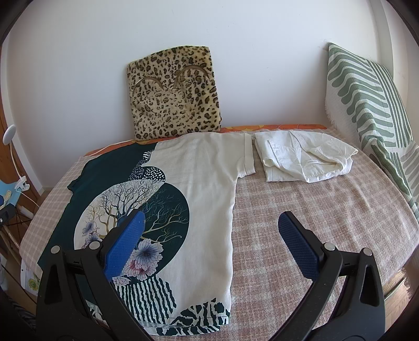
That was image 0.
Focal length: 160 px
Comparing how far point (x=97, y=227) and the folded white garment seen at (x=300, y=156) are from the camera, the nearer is point (x=97, y=227).
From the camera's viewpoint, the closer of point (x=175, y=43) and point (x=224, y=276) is point (x=224, y=276).
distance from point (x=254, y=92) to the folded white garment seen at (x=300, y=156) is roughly 40 centimeters
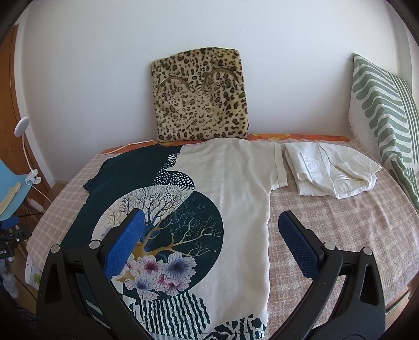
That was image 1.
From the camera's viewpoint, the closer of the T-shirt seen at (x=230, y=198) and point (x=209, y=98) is the T-shirt seen at (x=230, y=198).
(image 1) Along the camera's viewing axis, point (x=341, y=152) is 35 centimeters out.
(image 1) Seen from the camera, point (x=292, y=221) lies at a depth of 9 centimeters.
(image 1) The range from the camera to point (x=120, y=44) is 51 centimeters.
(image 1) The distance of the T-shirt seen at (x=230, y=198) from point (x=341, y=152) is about 35 centimeters.
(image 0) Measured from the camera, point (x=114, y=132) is 70 centimeters away.
